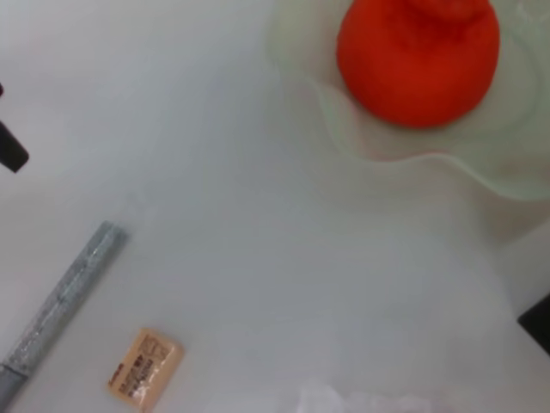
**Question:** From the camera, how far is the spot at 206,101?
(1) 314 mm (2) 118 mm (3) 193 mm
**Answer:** (1) 314 mm

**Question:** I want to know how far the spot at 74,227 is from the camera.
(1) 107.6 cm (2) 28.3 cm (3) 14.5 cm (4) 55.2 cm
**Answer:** (2) 28.3 cm

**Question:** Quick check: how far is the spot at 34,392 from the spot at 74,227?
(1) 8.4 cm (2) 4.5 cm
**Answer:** (1) 8.4 cm

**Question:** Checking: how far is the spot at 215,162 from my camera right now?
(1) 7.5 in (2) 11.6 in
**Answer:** (2) 11.6 in

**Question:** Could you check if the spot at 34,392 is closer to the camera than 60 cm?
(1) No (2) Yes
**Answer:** (2) Yes

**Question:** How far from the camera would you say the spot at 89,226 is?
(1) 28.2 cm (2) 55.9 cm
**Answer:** (1) 28.2 cm

